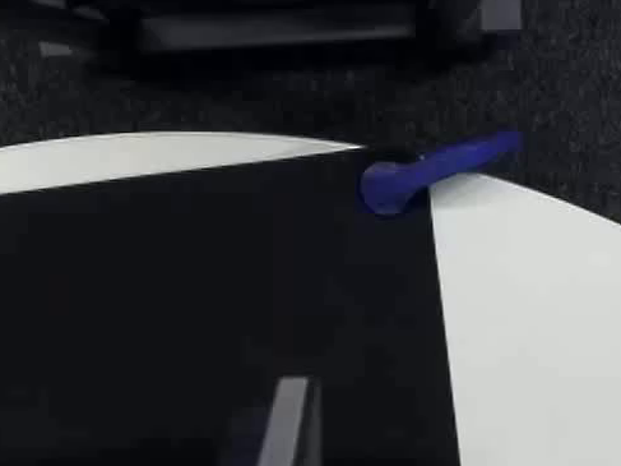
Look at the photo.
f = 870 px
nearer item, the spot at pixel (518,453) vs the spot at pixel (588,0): the spot at pixel (518,453)
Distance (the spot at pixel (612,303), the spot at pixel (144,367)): 273 millimetres
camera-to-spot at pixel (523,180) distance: 1254 millimetres
